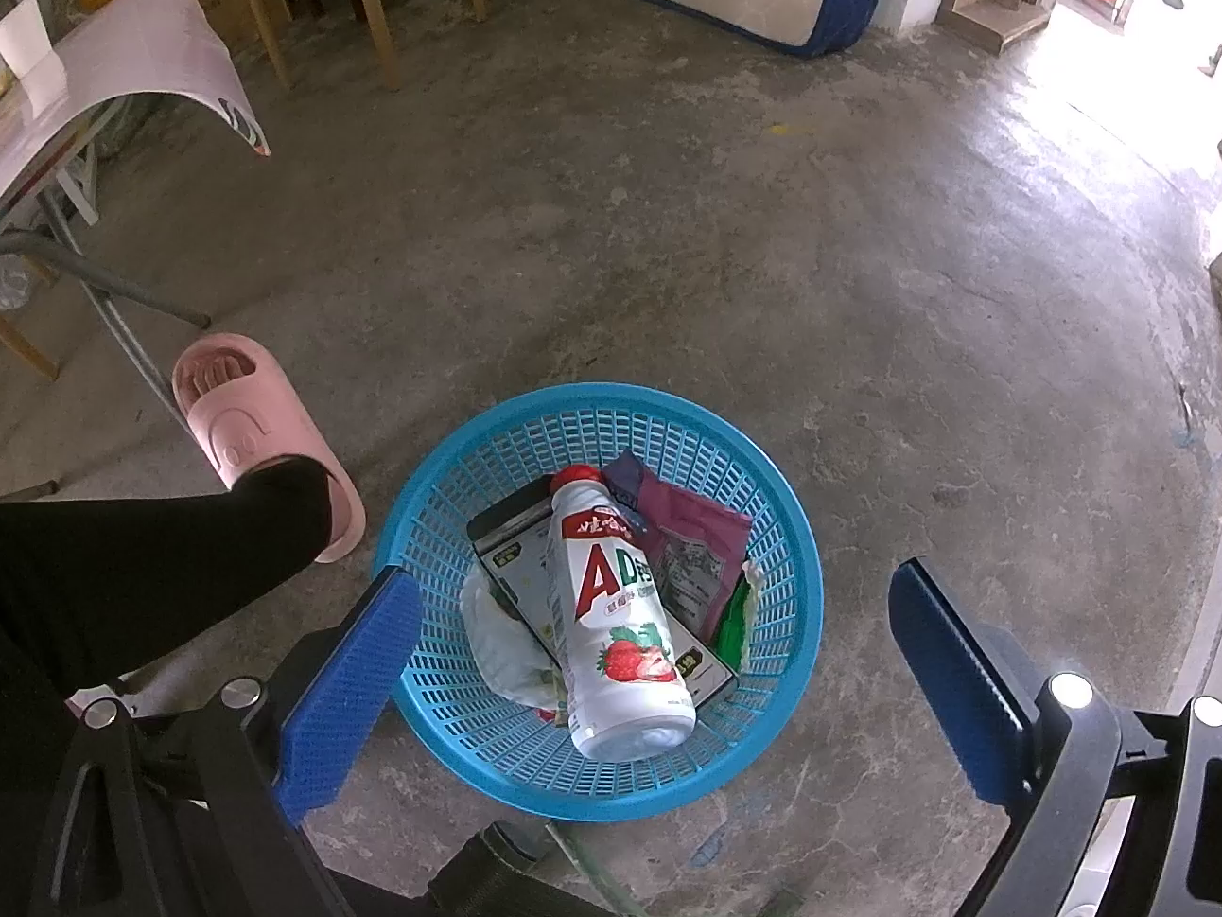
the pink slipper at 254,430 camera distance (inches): 16.9
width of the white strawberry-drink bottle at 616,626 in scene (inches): 2.4
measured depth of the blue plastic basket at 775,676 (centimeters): 29.9
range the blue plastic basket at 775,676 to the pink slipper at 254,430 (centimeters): 45.9
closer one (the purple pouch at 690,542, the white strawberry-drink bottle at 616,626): white strawberry-drink bottle
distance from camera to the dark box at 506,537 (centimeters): 40.4
